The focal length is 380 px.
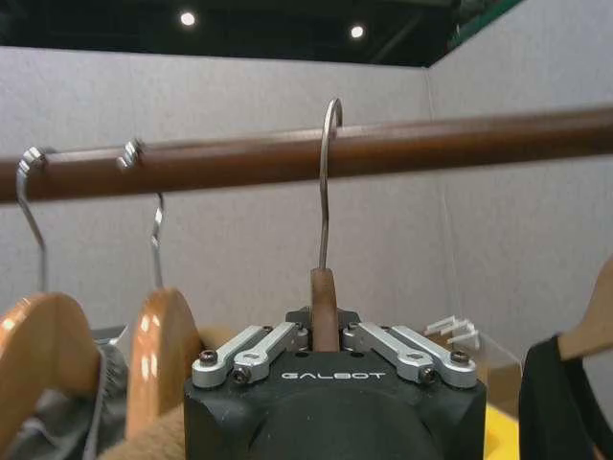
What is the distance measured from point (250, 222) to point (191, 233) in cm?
13.1

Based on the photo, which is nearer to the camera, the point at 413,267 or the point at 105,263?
the point at 105,263

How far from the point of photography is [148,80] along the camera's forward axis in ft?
2.590

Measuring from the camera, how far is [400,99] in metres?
0.976

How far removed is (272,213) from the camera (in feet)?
2.811

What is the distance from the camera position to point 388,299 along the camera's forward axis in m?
0.948

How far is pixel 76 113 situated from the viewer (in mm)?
738

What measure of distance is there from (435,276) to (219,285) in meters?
0.558

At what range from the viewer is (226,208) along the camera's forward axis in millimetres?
829

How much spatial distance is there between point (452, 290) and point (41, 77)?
1052mm

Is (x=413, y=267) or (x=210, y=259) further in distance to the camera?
(x=413, y=267)

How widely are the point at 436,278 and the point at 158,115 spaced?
30.75 inches

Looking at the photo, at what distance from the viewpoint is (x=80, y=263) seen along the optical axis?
737 millimetres

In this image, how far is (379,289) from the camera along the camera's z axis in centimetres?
94.2

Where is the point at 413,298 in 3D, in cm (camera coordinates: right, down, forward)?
(29.1, 17.3, 96.8)

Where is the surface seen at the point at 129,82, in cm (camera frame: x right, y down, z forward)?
(-35.6, -31.0, 77.7)

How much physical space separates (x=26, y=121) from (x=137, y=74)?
22.9cm

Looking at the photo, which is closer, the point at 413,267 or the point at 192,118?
the point at 192,118

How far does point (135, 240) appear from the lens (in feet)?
2.510

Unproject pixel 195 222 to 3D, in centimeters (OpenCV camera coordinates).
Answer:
(-22.6, -1.9, 80.9)

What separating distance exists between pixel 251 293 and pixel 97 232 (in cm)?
34.0
